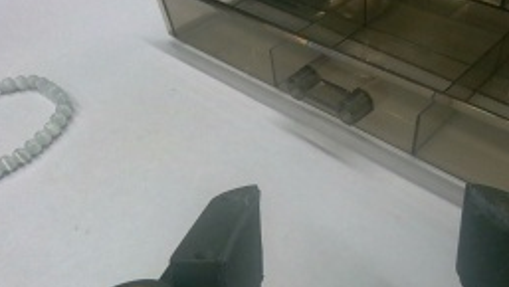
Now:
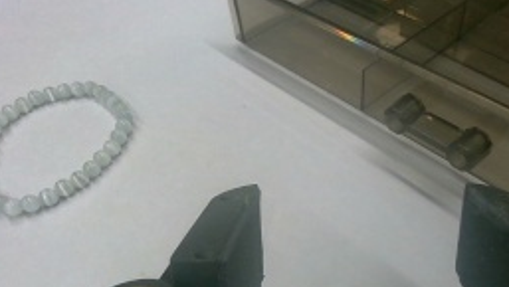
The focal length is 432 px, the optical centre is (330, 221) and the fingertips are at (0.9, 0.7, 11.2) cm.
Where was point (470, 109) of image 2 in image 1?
[356, 75]
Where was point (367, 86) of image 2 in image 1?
[276, 64]
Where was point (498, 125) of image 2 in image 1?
[378, 86]
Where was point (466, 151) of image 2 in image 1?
[351, 108]
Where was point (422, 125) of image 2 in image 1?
[317, 90]
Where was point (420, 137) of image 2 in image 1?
[316, 101]
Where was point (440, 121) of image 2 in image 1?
[332, 86]
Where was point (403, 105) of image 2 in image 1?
[300, 75]
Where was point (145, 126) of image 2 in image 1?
[84, 110]
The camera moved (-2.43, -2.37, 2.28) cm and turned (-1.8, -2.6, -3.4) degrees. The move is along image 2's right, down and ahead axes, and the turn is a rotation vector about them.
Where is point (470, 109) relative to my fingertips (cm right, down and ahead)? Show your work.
Same point in image 1: (356, 75)
Lens distortion: small
Without the rotation = (356, 75) rotated by (1.8, 2.6, 3.4) degrees = (385, 61)
Disparity in x = 385 - 470 = -85 px
Pixels from centre = 385 - 330 = 55 px
Depth = (focal length * move right - pixels from centre * move ahead) / disparity = (432 * (-2.43) - 55 * 2.28) / (-85) = (-1049.76 - 125.4) / (-85) = -1175.16 / (-85) = 13.8 cm
Right of the camera = (x - centre x) * depth / focal length = (470 - 330) * 13.8 / 432 = 4.5 cm
Down from the camera = (y - centre y) * depth / focal length = (109 - 221) * 13.8 / 432 = -3.6 cm
Offset = (right, down, depth) - fingertips = (4.5, -3.6, 13.8) - (0.9, 0.7, 11.2) = (3.6, -4.3, 2.6) cm
Would closing now pinch that exact spot? no
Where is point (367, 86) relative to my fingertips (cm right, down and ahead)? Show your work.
Same point in image 1: (276, 64)
Lens distortion: small
Without the rotation = (276, 64) rotated by (1.8, 2.6, 3.4) degrees = (305, 47)
Disparity in x = 305 - 367 = -62 px
Pixels from centre = 305 - 330 = -25 px
Depth = (focal length * move right - pixels from centre * move ahead) / disparity = (432 * (-2.43) - (-25) * 2.28) / (-62) = (-1049.76 - (-57)) / (-62) = -992.76 / (-62) = 16.0 cm
Right of the camera = (x - centre x) * depth / focal length = (367 - 330) * 16.0 / 432 = 1.4 cm
Down from the camera = (y - centre y) * depth / focal length = (86 - 221) * 16.0 / 432 = -5.0 cm
Offset = (right, down, depth) - fingertips = (1.4, -5.0, 16.0) - (0.9, 0.7, 11.2) = (0.5, -5.7, 4.8) cm
Would closing now pinch that exact spot? no
